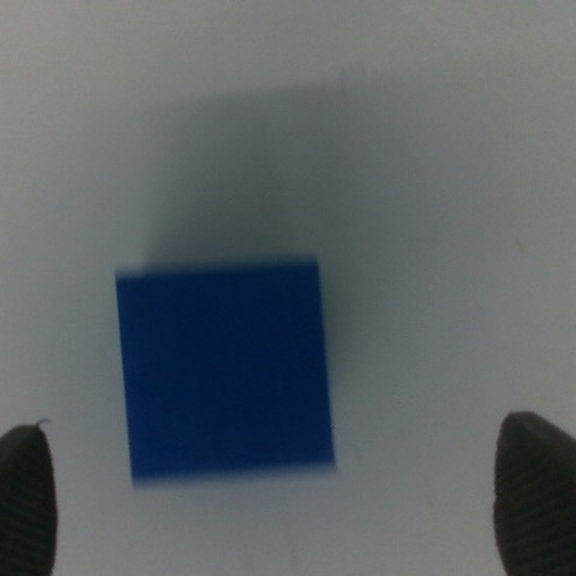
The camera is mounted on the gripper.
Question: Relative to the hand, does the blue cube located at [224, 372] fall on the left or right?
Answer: left

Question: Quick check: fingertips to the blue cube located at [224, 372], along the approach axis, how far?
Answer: 6.2 centimetres

